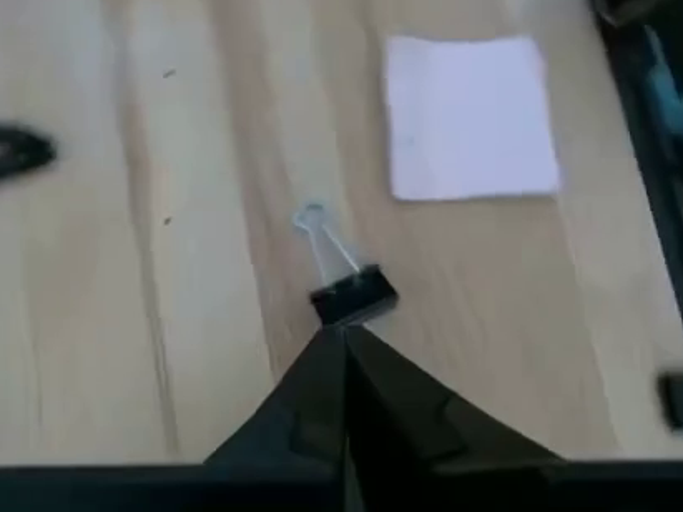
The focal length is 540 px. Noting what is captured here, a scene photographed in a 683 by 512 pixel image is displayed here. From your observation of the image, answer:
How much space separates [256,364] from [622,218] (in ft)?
0.57

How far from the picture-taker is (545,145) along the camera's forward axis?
9.79 inches

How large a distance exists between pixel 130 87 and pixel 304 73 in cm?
7.8

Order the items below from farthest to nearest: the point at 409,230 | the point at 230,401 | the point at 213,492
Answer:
the point at 409,230 > the point at 230,401 > the point at 213,492

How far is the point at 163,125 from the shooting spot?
0.747ft

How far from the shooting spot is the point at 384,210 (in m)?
0.24

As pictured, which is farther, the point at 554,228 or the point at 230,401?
the point at 554,228

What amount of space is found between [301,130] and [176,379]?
11.9 centimetres

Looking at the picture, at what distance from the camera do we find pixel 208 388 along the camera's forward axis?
8.36 inches

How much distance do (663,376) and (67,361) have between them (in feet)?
0.82

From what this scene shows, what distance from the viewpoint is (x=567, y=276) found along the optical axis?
24.4 centimetres

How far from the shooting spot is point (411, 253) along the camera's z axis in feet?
0.77

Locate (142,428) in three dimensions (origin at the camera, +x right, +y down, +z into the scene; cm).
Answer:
(-7.9, 6.8, 20.6)

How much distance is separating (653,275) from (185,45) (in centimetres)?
23.2

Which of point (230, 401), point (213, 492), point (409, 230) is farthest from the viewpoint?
point (409, 230)

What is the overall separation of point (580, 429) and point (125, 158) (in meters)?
0.22

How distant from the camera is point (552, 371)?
23.6 cm

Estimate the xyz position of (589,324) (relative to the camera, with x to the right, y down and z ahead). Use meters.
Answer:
(0.105, 0.030, 0.242)

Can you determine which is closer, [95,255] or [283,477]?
[283,477]

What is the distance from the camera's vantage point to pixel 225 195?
227mm

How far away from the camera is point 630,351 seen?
0.796 feet

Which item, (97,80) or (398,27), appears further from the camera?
(398,27)

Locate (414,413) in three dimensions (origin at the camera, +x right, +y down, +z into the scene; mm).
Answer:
(9, 20, 70)
